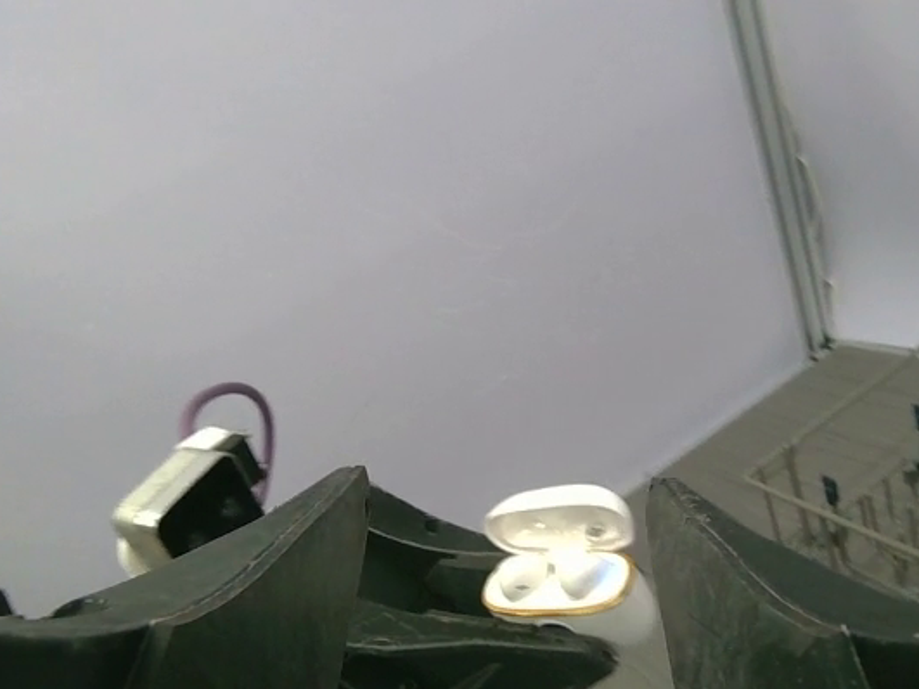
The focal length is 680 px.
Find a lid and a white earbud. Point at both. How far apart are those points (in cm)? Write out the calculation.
Lid: at (585, 518), depth ≈ 20.4 cm
White earbud: at (523, 572), depth ≈ 21.1 cm
Gap across the image ≈ 2.6 cm
Depth gap = 21.1 - 20.4 = 0.7 cm
Straight-line distance = √(gap across the image² + depth gap²) = √(2.6² + 0.7²) = 2.7 cm
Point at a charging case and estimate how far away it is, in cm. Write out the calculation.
Location: (566, 575)
Edge pixels: (569, 629), (573, 486)
Size in the image = √((573 - 569)² + (629 - 486)²) = 143 px
Actual size ≈ 4.3 cm
Distance = focal length · actual size / size in the image = 680 · 4.3 / 143 = 20.4 cm
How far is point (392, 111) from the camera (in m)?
0.624
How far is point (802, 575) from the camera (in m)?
0.089
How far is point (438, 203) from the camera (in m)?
0.664
